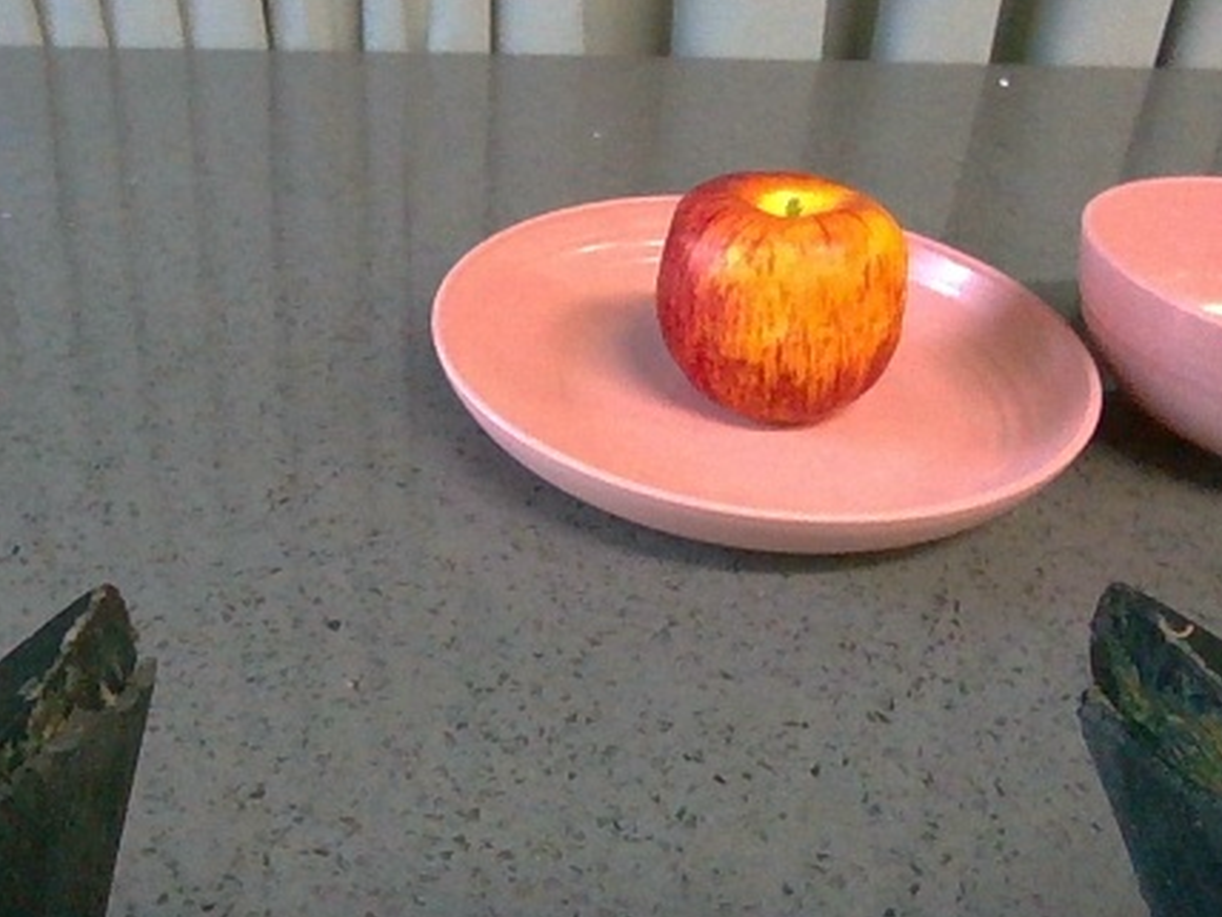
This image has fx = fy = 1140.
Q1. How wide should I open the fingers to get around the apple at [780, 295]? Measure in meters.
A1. 0.069 meters

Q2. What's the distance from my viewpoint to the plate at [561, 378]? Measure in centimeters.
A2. 35.9 centimeters

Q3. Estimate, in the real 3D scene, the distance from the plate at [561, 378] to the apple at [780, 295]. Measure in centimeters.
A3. 8.2 centimeters

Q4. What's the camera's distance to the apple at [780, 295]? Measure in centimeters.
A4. 30.2 centimeters

